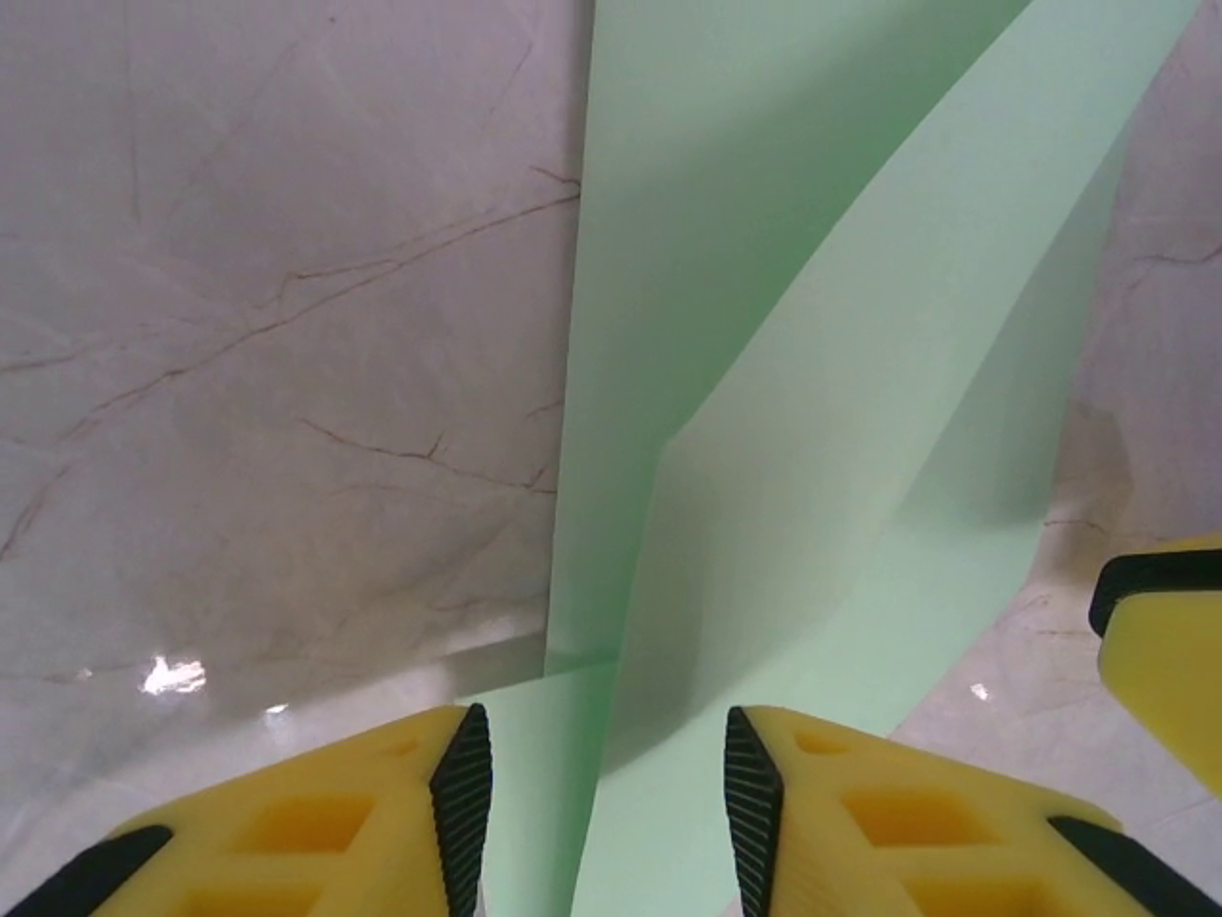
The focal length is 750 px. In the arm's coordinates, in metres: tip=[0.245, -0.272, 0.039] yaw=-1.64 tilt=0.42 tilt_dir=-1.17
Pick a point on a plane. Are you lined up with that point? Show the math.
Plane: at (804, 383)
Going straight down, the gripper lands at: (549, 657)
Gap right in the image: about 0.042 m
Gap up in the image: about 0.039 m
Image right, in the arm's axes = (cos(yaw), sin(yaw)) = (cos(-1.64), sin(-1.64)) = (-0.069, -0.998)
Image up, in the arm's axes = (-sin(yaw), cos(yaw)) = (0.998, -0.069)
Move = gap right * image right + gap up * image up = 0.042 * (-0.069, -0.998) + 0.039 * (0.998, -0.069) = (0.036, -0.045) m
New position = tip + move = (0.245, -0.272) + (0.036, -0.045) = (0.281, -0.317) m
Length of the move = sqrt(0.036^2 + (-0.045)^2) = 0.058 m
Lined up (within 0.02 m)? 0.058 >= 0.02, so no
